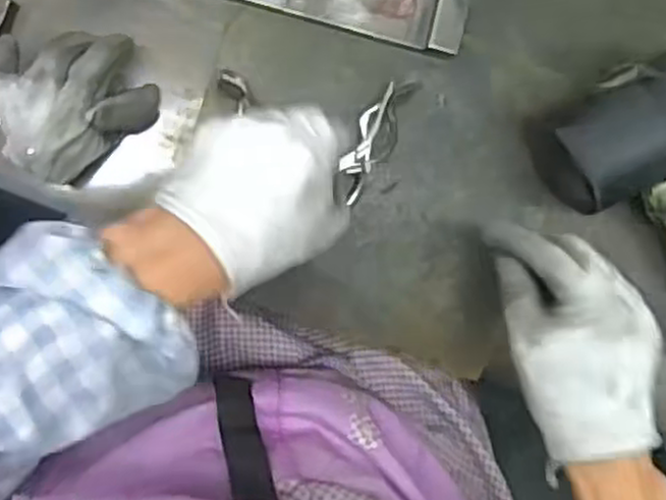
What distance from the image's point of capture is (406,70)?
0.50m

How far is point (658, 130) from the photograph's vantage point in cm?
44.7

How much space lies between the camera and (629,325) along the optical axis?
39.9 centimetres

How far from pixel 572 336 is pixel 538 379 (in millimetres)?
29

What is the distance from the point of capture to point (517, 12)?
507 mm

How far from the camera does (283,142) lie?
372 millimetres

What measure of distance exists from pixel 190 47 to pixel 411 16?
0.482ft

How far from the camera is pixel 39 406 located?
0.34m

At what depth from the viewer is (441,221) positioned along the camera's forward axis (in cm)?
51.0

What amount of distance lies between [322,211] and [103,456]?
205 millimetres

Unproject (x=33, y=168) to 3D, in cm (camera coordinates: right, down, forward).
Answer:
(-17.2, -4.7, 42.3)

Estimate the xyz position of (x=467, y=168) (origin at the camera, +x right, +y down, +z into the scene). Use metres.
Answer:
(0.088, -0.056, 0.509)

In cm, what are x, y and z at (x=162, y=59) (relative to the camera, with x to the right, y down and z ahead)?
(-11.2, -12.6, 48.2)

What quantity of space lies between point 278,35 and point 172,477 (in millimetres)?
273

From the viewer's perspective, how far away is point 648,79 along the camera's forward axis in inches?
18.11

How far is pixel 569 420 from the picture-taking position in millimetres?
403

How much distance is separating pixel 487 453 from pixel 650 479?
0.20 meters
